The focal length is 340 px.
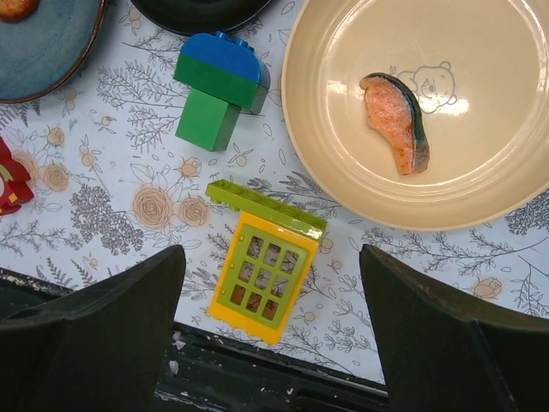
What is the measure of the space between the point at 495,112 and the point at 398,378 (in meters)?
0.21

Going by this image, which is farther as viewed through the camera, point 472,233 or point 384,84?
point 472,233

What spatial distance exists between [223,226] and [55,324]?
0.23 m

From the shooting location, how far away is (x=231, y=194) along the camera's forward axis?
25.7 cm

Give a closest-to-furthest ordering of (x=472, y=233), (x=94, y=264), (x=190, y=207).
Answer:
(x=472, y=233) → (x=190, y=207) → (x=94, y=264)

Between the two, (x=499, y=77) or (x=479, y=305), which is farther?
(x=499, y=77)

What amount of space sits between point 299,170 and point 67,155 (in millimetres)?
223

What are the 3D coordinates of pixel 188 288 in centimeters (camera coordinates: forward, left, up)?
(31.8, 8.2, -7.5)

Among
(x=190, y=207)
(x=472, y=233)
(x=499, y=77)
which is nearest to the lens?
(x=499, y=77)

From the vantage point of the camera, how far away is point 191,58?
0.24 m

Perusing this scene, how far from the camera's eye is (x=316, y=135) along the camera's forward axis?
0.829 ft

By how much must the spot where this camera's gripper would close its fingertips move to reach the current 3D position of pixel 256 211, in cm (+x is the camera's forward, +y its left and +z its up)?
(10.5, 1.2, 1.8)

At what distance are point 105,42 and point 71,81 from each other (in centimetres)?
4.9

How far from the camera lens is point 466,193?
240 mm

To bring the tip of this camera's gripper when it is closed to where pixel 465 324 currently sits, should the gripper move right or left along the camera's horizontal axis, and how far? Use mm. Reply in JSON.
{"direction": "right", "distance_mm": 40}

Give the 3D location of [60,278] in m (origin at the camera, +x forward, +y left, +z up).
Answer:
(0.350, 0.225, -0.072)

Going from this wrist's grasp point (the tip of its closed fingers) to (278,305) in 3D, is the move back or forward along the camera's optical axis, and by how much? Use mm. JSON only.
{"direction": "forward", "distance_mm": 115}

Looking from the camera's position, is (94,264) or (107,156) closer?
(107,156)

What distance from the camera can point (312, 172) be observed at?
24.2 cm

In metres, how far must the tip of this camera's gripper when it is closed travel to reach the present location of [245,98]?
0.14

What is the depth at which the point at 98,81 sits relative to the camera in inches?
11.62

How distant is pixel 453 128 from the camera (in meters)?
0.24

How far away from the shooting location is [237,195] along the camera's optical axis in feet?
0.84

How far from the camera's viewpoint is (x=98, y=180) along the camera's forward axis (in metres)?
0.32

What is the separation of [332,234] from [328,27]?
0.509 feet

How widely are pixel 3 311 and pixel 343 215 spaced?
15.79 inches

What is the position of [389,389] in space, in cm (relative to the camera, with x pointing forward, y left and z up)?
(11.2, -3.8, -6.0)
